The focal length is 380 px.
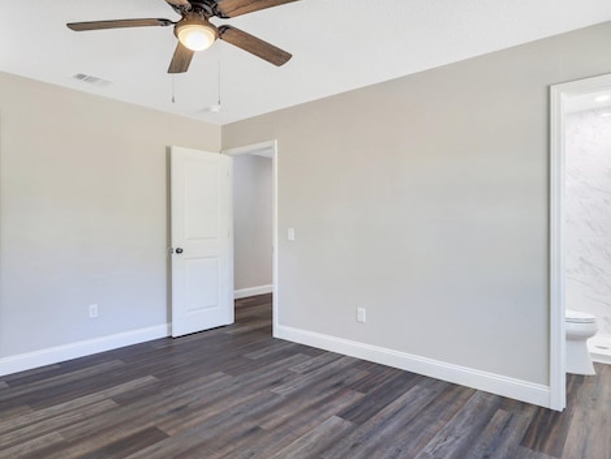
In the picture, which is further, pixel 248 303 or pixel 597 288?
pixel 248 303

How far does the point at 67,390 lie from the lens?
8.84 ft

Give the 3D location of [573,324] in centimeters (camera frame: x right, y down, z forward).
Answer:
(213, 75, 330)

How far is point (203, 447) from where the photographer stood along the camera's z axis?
2.08 metres

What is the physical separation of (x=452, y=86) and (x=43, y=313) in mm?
3865

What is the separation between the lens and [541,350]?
278 cm

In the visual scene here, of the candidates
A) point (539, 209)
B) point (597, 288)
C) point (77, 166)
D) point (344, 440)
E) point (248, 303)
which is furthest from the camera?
point (248, 303)

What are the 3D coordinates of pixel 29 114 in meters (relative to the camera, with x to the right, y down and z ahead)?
(-2.35, -0.98, 3.02)

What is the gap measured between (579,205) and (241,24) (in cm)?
388

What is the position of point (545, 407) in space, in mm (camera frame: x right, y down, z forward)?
(1579, 1183, 2732)

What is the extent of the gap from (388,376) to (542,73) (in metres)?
2.47

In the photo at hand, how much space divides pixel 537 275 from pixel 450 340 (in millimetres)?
800

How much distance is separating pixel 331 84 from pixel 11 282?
10.5 ft

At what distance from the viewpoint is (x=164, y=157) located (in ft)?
13.2

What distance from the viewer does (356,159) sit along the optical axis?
362 cm

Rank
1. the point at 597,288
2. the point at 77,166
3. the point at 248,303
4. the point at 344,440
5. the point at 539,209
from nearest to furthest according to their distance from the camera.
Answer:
the point at 344,440 → the point at 539,209 → the point at 77,166 → the point at 597,288 → the point at 248,303

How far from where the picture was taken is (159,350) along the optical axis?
143 inches

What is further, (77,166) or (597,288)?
(597,288)

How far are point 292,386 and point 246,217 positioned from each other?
3.96 metres

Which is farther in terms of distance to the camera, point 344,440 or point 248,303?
point 248,303

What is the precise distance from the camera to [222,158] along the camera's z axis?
4495mm

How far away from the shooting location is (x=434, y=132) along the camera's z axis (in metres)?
3.18

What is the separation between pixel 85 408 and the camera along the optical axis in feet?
8.01
